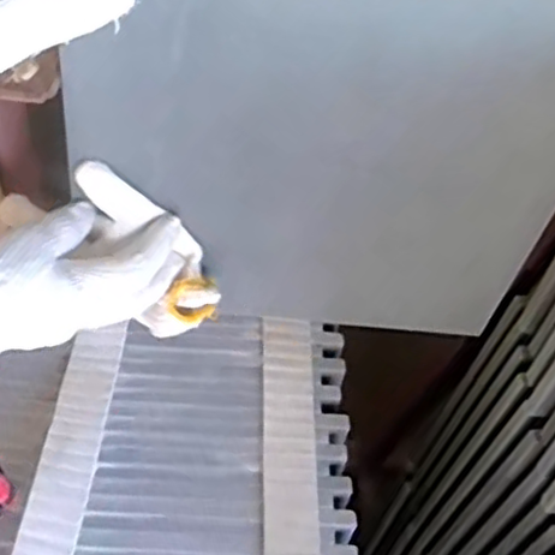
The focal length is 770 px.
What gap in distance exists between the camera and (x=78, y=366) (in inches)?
21.89

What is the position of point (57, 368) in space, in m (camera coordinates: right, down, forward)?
(-0.159, 0.064, 0.556)

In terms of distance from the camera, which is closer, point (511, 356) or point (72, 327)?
point (72, 327)

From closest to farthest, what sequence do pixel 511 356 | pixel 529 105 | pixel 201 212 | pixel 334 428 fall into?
pixel 529 105
pixel 201 212
pixel 334 428
pixel 511 356

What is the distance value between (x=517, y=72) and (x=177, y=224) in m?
0.22

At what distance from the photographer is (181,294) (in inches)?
20.08

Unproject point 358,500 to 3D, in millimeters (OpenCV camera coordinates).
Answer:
(105, 296, 1113)

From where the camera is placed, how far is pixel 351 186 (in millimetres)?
479

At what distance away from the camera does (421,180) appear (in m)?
0.47

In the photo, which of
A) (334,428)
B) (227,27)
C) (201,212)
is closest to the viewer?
(227,27)

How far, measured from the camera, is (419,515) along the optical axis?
0.83m

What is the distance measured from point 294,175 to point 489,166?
11.4 centimetres

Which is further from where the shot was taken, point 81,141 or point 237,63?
point 81,141

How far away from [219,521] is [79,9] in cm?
35.2

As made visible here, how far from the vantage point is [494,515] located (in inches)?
26.13

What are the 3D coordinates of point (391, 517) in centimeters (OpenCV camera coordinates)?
(12.4, 26.4, 93.0)

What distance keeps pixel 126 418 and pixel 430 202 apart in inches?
10.01

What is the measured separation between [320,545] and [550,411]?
0.18m

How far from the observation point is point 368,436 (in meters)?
1.11

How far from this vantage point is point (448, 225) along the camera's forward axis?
50.6cm

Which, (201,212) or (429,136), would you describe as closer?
(429,136)

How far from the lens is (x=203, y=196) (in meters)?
0.48

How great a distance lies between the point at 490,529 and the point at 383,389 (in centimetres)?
43.1
